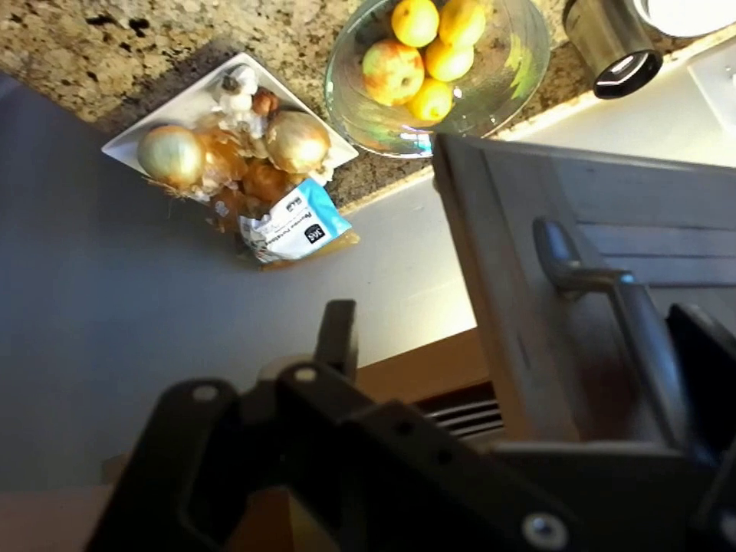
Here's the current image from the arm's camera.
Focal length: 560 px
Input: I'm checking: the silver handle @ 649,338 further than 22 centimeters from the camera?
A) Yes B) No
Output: B) No
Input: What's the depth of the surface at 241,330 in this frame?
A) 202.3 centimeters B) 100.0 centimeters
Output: B) 100.0 centimeters
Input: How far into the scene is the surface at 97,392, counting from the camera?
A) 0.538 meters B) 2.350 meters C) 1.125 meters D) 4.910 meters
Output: C) 1.125 meters
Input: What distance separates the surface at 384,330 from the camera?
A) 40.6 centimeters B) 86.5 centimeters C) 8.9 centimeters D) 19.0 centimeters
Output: B) 86.5 centimeters
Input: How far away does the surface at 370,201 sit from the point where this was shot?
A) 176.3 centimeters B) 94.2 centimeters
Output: B) 94.2 centimeters
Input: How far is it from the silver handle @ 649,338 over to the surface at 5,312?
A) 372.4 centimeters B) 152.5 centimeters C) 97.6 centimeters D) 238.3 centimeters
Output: B) 152.5 centimeters
